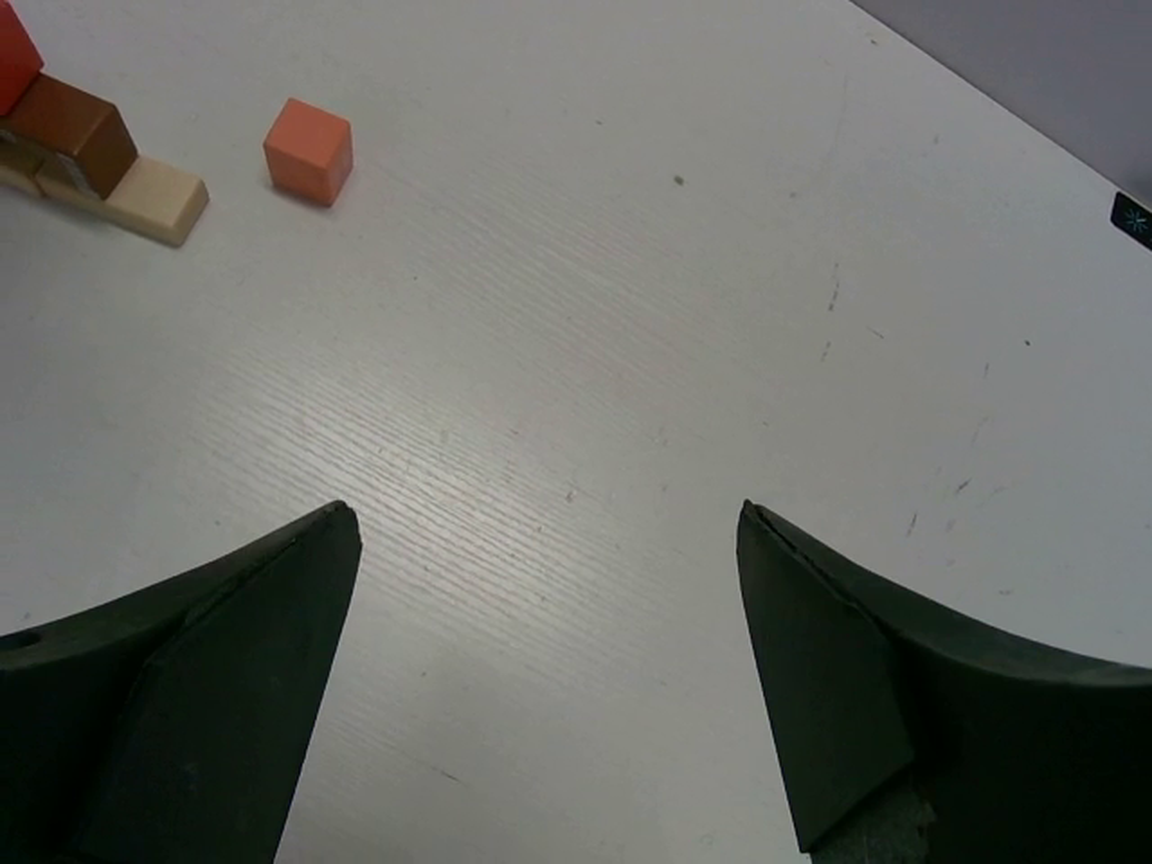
### If each half of the frame held a separate inventory, which half's inventory, right or left, would contain the small orange cube located at (x=310, y=139)?
1) right 2) left
2

### If I tell someone standing where the camera is to look right of the small orange cube located at (x=310, y=139) to find the block located at (x=62, y=121), is that correct advice?
1) no 2) yes
1

